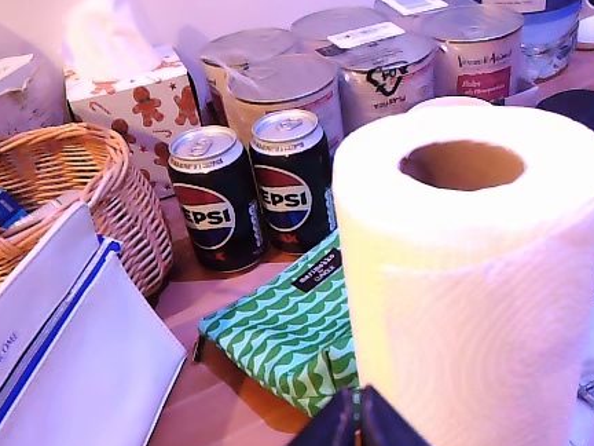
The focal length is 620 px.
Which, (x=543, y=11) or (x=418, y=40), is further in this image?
(x=543, y=11)

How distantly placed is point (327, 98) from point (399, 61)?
81 mm

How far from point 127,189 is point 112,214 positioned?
0.025m

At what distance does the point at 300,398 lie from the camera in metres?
0.382

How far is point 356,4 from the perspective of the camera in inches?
29.44

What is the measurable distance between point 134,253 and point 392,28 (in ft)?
1.094

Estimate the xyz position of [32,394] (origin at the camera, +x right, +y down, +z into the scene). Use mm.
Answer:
(-123, 80, 294)

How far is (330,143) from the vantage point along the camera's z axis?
538 mm

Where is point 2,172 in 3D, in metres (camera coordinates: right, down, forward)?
(-0.249, -0.041, 0.552)

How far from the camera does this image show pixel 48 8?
2.063ft

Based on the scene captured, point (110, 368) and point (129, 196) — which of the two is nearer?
point (110, 368)

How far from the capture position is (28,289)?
29.9 centimetres

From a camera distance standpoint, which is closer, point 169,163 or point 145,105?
point 169,163

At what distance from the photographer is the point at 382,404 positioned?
117mm

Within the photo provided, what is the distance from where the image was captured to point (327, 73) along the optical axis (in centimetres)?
53.0

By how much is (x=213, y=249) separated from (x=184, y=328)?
7.6cm

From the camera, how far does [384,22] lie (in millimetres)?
631
